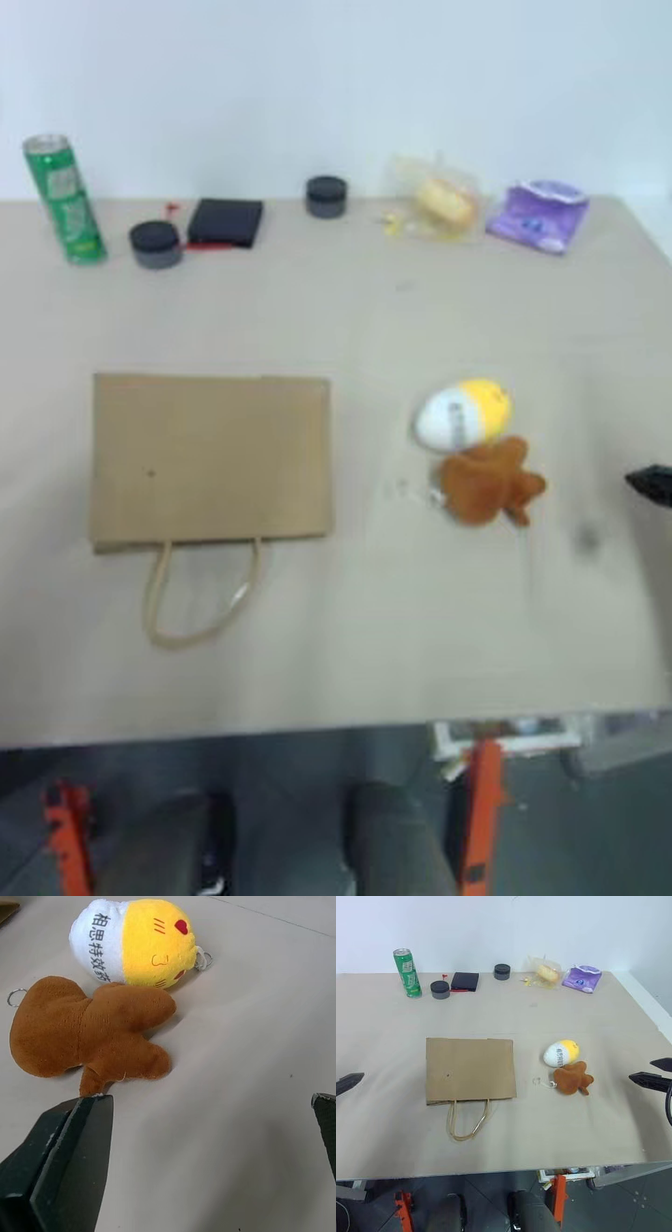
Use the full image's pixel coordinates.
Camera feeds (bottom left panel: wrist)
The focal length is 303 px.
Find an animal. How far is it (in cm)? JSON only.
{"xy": [92, 1038], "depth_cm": 18.2}
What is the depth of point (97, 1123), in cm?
8.1
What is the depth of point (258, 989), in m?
0.23
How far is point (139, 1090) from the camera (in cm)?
19.2
